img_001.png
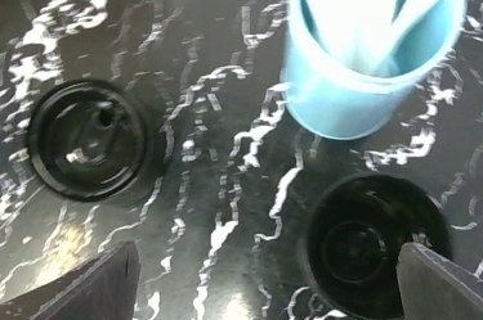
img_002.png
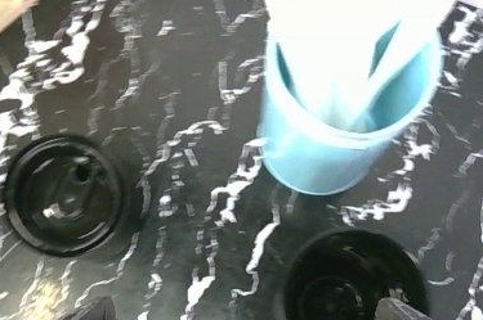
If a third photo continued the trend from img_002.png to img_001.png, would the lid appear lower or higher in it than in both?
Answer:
higher
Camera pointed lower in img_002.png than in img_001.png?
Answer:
no
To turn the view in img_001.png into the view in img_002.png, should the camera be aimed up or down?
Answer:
up
